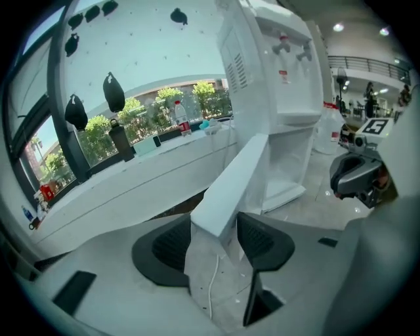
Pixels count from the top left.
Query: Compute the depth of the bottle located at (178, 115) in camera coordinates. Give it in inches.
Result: I'd say 21.6 in.
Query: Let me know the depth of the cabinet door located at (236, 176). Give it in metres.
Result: Roughly 0.120 m.
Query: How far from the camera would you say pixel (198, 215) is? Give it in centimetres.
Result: Looks like 9.3 cm.
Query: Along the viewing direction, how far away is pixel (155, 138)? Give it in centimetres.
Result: 50.5 cm.
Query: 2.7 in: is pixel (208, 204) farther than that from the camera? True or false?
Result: True.
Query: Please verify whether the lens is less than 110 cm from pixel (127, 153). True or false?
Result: True.
